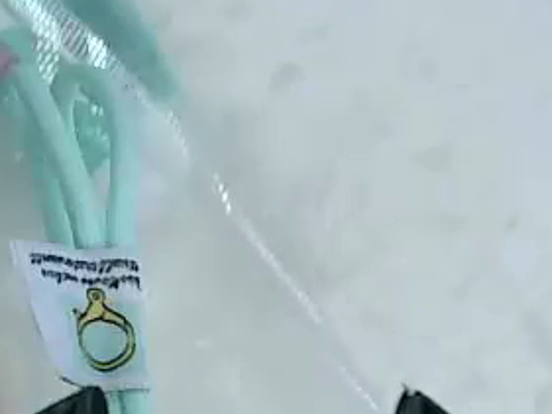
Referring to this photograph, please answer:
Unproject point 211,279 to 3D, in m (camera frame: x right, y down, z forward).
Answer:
(-0.021, 0.024, 0.290)

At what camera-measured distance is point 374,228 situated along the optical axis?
0.984 ft

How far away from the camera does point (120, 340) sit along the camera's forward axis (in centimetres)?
14.4

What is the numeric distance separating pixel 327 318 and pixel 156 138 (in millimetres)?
83

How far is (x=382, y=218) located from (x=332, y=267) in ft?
0.075

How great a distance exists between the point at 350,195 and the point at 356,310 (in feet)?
0.128

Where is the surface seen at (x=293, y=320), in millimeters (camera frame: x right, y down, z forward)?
(6, 38, 296)

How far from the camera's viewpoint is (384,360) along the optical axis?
301mm

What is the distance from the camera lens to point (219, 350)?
0.952ft

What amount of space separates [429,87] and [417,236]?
0.049 meters

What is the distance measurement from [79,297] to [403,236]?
0.173 metres

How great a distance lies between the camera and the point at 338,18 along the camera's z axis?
0.297 meters

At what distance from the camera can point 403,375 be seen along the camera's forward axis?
0.991 feet

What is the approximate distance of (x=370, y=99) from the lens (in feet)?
0.980

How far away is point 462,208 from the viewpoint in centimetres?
30.6

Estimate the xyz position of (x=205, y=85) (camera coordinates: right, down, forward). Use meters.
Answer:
(-0.023, -0.039, 0.287)

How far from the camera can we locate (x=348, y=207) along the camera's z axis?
0.975ft
